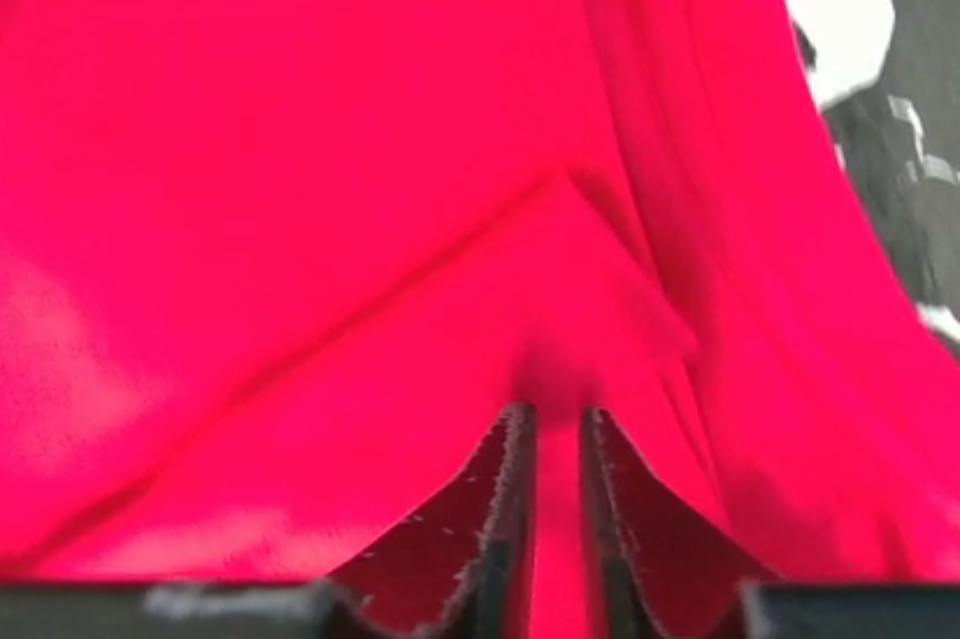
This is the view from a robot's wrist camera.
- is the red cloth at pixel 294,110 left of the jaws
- Yes
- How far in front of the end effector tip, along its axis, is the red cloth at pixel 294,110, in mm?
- 26 millimetres
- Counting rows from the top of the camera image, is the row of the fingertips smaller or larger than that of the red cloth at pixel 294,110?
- Larger
